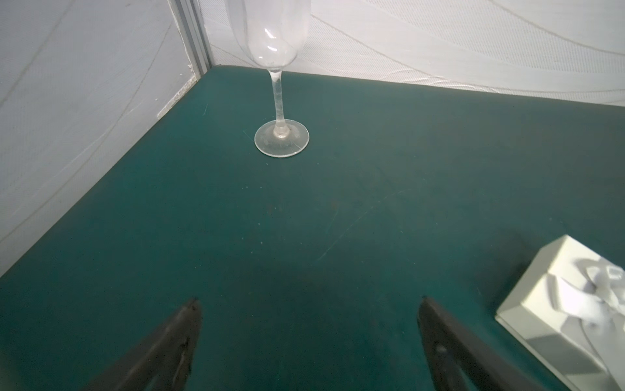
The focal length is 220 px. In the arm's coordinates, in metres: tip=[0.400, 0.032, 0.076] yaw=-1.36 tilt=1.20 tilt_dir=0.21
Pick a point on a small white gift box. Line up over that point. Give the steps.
Small white gift box: at (561, 311)
Where the gripper would land: (309, 342)
Offset right in the image ≈ 0.148 m
Offset up in the image ≈ 0.010 m
Image right, in the arm's axes = (cos(yaw), sin(yaw)) = (cos(-1.36), sin(-1.36)) = (0.209, -0.978)
Image up, in the arm's axes = (-sin(yaw), cos(yaw)) = (0.978, 0.209)
Move = offset right × image right + offset up × image up = 0.148 × (0.209, -0.978) + 0.010 × (0.978, 0.209) = (0.041, -0.143) m
New position = tip + move = (0.400, 0.032) + (0.041, -0.143) = (0.441, -0.111) m
Distance to move = √(0.041² + (-0.143)²) = 0.149 m
Already lined up (within 0.02 m)? 0.149 ≥ 0.02, so no
